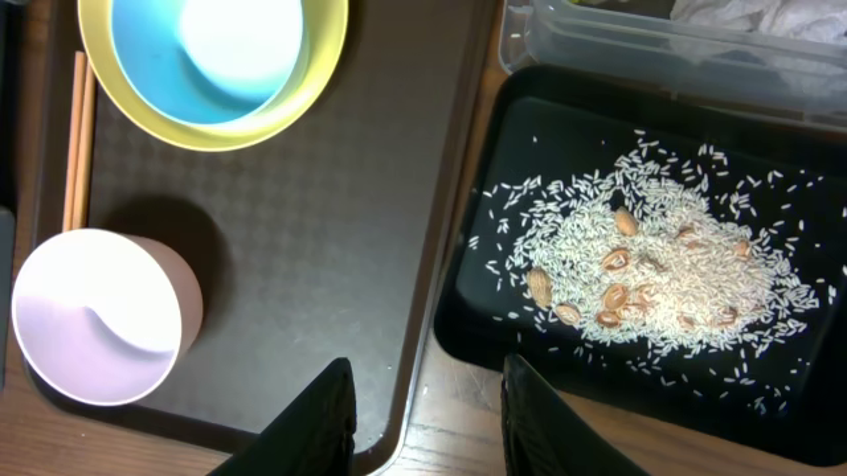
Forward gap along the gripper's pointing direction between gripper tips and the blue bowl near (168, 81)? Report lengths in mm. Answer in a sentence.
Moving straight along its axis, the tool tip reaches the level of the blue bowl near (168, 81) after 227mm.
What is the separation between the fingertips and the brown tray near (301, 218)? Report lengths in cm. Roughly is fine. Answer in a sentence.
The gap from the gripper tips to the brown tray near (301, 218) is around 24cm.
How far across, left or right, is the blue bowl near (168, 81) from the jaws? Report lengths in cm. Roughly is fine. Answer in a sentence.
Measured left/right from the fingertips, the blue bowl near (168, 81) sits 17cm left.
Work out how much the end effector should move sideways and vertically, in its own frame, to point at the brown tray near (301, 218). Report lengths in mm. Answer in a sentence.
The sideways and vertical offset from the gripper's axis to the brown tray near (301, 218) is 87mm left and 47mm down.
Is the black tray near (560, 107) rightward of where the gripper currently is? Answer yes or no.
yes
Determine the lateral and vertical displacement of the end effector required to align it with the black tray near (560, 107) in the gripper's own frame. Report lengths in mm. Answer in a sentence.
In the end effector's frame, pointing the fingers straight at the black tray near (560, 107) calls for a shift of 93mm right and 30mm up.
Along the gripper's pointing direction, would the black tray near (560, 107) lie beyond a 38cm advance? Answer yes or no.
no
